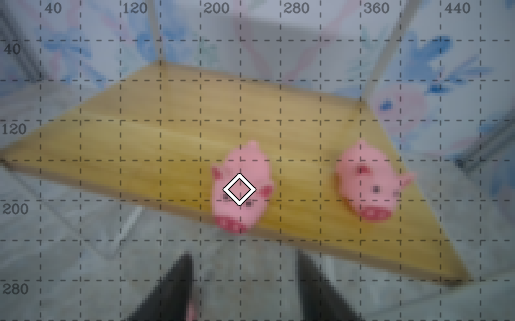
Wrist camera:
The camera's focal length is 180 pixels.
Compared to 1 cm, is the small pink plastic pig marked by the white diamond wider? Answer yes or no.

yes

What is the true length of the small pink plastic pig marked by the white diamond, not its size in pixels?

approx. 4.6 cm

